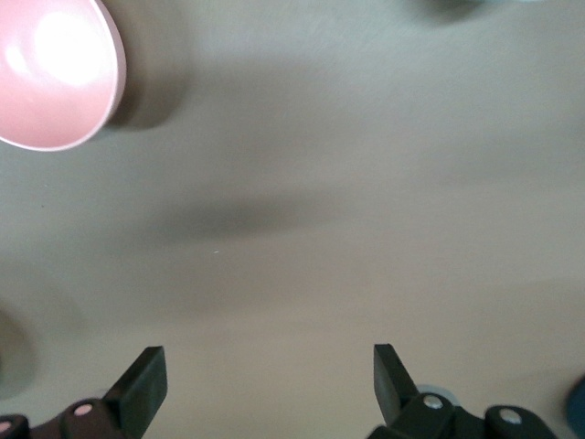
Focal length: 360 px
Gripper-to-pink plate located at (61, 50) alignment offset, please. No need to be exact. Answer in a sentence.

Lining up the fingers on the pink plate located at (61, 50) means moving them 176 millimetres to the left and 182 millimetres up.

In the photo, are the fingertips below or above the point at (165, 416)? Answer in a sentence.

The fingertips appear above the point at (165, 416) in the photo.

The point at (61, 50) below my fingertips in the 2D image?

No.

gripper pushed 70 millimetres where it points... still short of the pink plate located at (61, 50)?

yes

